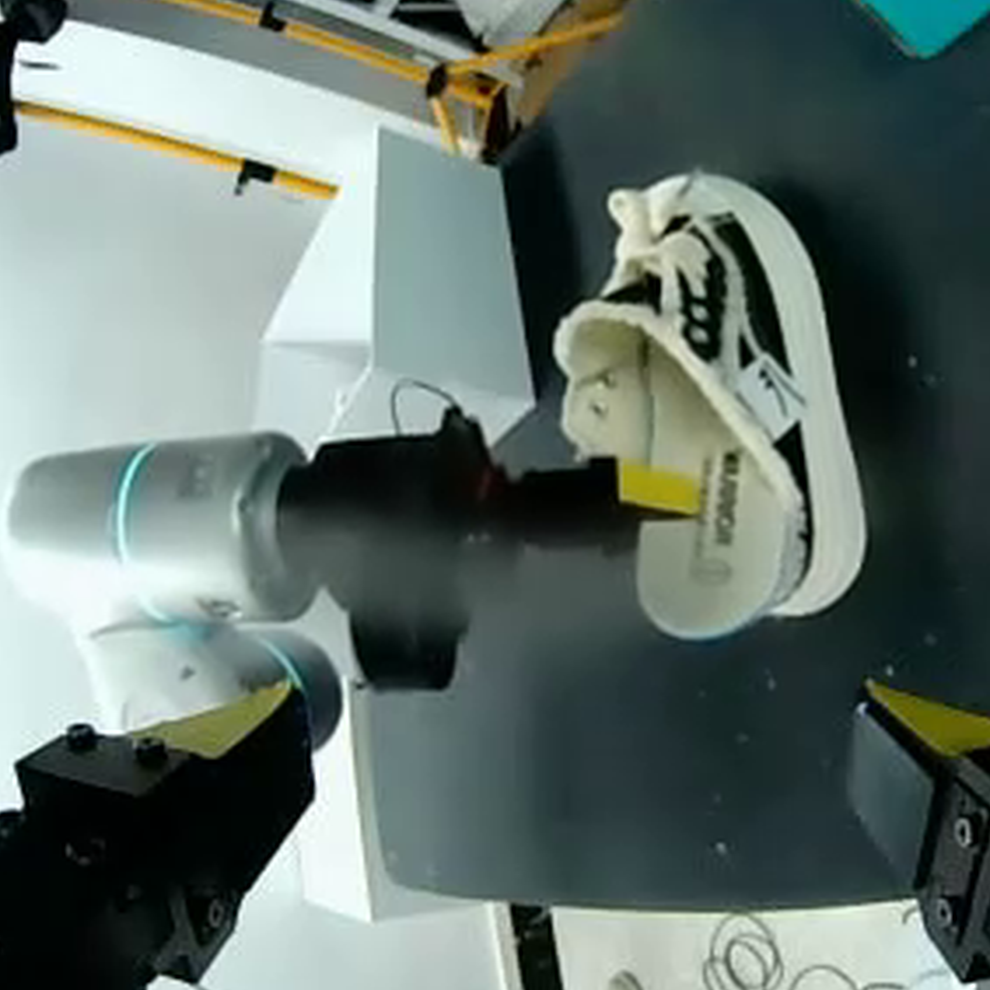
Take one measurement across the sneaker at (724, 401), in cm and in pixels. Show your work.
True size ~ 13.1 cm
Opposite edges: (569, 433), (833, 379)
Size in pixels = sqrt((833 - 569)**2 + (433 - 379)**2) = 269 px
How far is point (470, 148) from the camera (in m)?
2.26
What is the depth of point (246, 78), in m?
1.90
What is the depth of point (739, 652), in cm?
37.9
